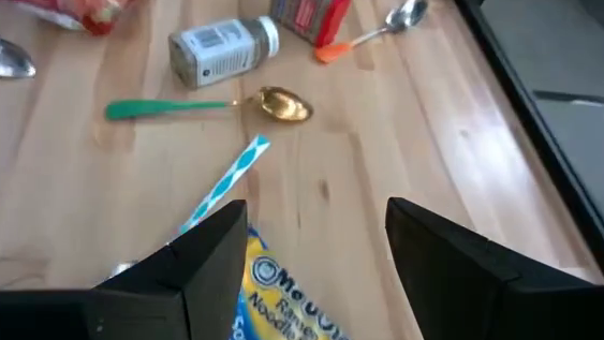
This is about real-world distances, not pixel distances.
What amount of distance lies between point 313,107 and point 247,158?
10.5cm

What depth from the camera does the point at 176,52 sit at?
33.1cm

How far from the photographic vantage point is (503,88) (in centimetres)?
47.2

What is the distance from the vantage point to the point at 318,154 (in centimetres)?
34.9

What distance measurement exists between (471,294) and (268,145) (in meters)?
0.285

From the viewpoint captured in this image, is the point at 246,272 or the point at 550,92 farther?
the point at 550,92

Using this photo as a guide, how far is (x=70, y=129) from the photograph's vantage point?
0.983 feet

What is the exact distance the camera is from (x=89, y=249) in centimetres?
25.9

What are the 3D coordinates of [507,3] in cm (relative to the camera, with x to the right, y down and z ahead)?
(145.3, -117.4, 244.5)

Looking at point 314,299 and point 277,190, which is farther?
point 277,190

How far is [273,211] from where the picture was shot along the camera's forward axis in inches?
12.15

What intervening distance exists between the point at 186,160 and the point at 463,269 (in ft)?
0.918

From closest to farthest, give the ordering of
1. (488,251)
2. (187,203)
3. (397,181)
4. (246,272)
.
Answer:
(488,251) < (246,272) < (187,203) < (397,181)

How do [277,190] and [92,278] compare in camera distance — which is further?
[277,190]

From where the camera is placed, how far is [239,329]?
22.2 cm

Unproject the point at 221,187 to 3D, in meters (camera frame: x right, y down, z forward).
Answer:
(-0.068, 0.014, 0.294)

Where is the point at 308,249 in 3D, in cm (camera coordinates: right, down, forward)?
(0.5, 6.7, 30.0)

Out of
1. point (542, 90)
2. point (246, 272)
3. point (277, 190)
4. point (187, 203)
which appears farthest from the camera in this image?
point (542, 90)

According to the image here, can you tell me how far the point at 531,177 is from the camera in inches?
15.82

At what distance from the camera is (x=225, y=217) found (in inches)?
3.55

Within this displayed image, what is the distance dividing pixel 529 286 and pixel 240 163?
0.886ft

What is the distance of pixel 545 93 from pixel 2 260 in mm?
2436

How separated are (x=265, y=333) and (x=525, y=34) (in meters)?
2.721
